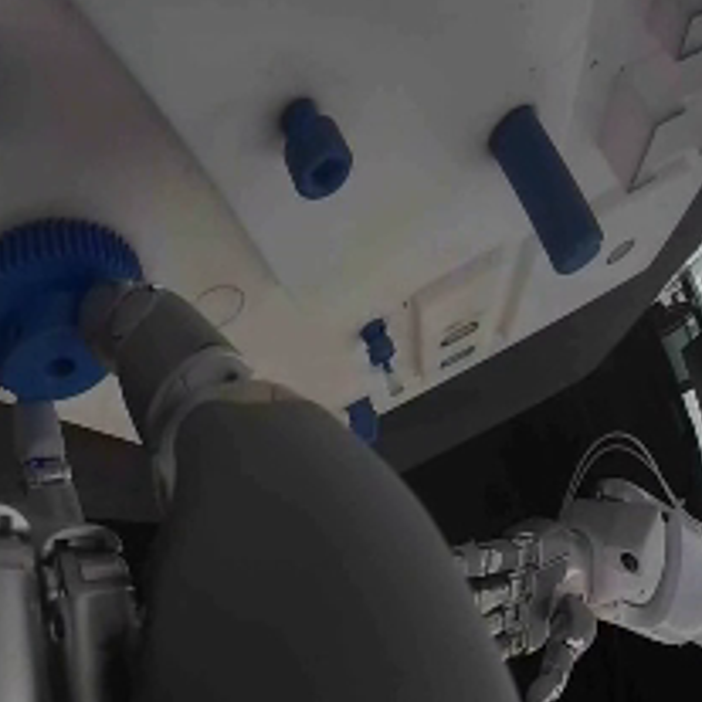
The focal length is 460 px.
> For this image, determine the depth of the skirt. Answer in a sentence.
This photo doesn't show any skirt.
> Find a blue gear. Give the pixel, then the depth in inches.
(x=45, y=310), 4.1 in
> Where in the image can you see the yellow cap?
There isn't a yellow cap in this view.
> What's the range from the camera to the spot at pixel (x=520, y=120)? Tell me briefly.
Looks like 5.3 in.
